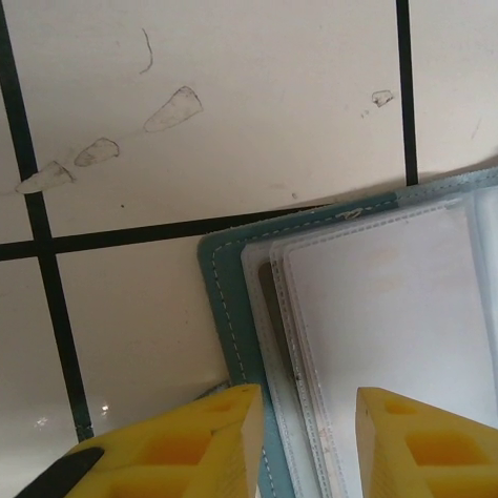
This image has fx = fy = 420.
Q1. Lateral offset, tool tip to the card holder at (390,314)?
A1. Right: 0.023 metres

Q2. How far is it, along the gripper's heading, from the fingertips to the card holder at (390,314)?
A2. Around 0.030 metres

